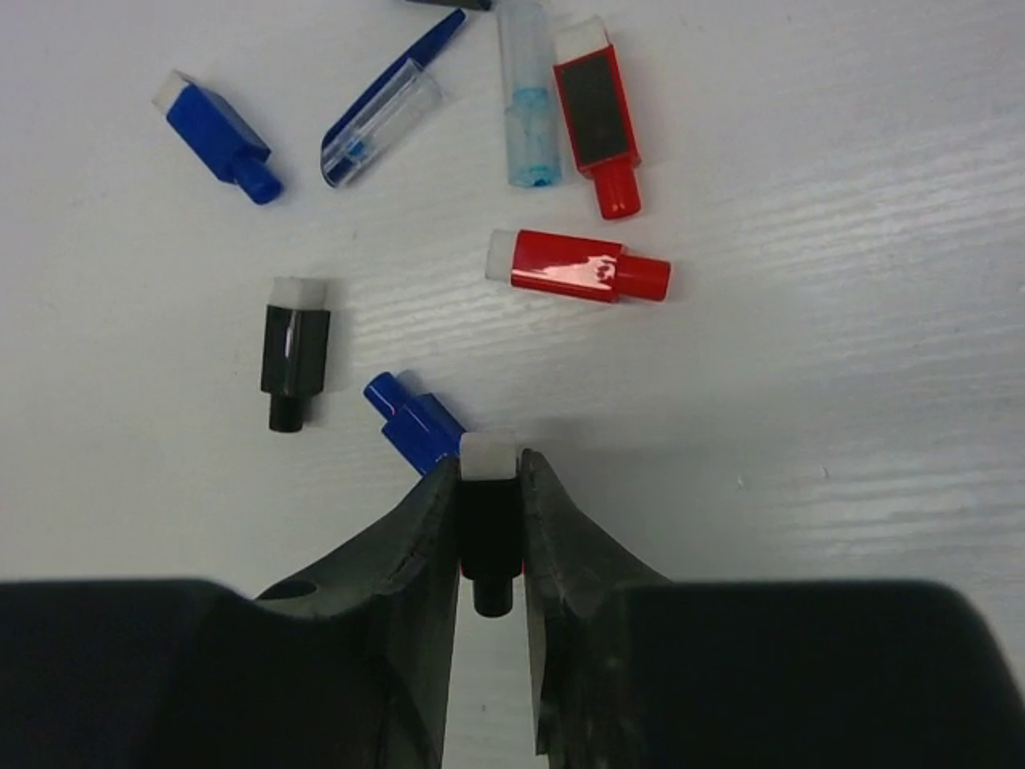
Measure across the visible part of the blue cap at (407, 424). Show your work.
Physical size: about 1.5 cm
Edges: (391, 441), (435, 397)
Size in pixels = sqrt((435 - 391)^2 + (441 - 397)^2) = 62 px
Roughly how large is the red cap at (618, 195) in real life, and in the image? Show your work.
Physical size: about 1.2 cm
Edges: (610, 162), (624, 216)
Size in pixels = sqrt((624 - 610)^2 + (216 - 162)^2) = 56 px
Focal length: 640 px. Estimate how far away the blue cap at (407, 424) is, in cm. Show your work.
Depth = focal length * physical size / size in pixels = 640 * 1.5 / 62 = 15.5 cm
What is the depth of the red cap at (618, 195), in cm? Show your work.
Depth = focal length * physical size / size in pixels = 640 * 1.2 / 56 = 13.7 cm
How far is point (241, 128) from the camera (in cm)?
16.2
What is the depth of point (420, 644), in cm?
7.8
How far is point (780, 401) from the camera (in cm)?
13.8
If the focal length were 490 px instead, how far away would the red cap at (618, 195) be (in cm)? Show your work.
Depth = focal length * physical size / size in pixels = 490 * 1.2 / 56 = 10.5 cm
